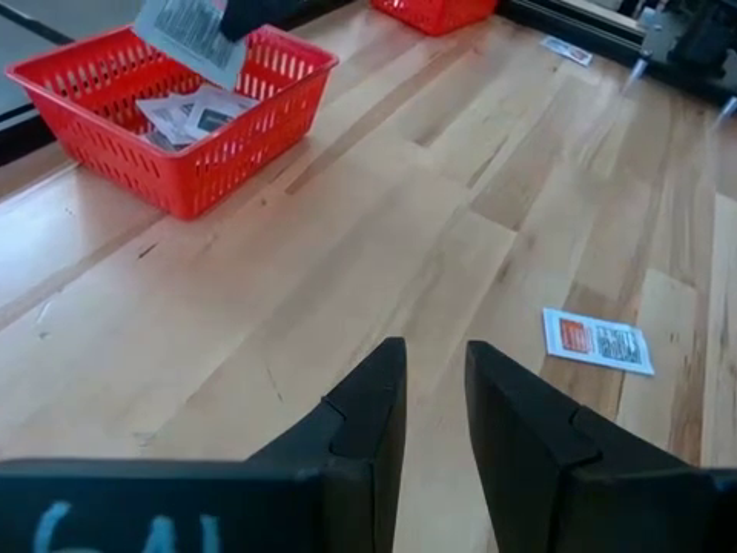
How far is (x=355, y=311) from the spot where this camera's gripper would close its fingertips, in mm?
160

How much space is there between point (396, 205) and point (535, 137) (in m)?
0.168

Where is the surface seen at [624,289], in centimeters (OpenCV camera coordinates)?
(16.4, 0.8, 30.8)

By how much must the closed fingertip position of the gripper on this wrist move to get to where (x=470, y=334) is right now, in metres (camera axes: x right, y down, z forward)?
(0.039, 0.011, 0.158)

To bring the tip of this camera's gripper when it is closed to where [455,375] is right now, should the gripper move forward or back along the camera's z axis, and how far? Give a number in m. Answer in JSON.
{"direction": "forward", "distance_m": 0.140}

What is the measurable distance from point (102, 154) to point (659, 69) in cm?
56.2

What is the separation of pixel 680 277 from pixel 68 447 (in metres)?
0.359

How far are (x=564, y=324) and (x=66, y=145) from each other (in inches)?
12.00

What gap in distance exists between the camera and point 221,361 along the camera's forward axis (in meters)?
0.236

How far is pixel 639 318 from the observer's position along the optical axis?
293 millimetres

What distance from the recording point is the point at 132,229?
282mm

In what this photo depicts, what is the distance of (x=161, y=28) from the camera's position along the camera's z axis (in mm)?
283

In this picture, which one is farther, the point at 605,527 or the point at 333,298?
the point at 333,298

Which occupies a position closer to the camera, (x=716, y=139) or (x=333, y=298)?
(x=333, y=298)

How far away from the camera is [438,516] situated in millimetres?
199

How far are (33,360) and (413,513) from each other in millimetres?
176

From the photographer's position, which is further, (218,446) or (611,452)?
(218,446)

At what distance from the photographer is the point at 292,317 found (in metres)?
0.258

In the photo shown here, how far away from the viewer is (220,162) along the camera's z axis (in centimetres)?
28.2

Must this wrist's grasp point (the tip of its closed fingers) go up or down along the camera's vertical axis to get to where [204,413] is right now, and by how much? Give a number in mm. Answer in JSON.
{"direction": "down", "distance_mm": 39}

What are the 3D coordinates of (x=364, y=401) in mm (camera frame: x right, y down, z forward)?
(0, 19, 75)

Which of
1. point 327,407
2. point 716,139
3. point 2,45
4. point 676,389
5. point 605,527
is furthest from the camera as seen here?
point 2,45

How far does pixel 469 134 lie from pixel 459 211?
0.101 m

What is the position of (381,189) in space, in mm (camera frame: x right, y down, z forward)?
(9, -59, 338)

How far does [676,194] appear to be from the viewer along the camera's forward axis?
39.2 cm

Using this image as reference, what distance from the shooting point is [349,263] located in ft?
0.948

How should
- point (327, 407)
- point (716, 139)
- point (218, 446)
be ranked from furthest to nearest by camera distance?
1. point (716, 139)
2. point (218, 446)
3. point (327, 407)
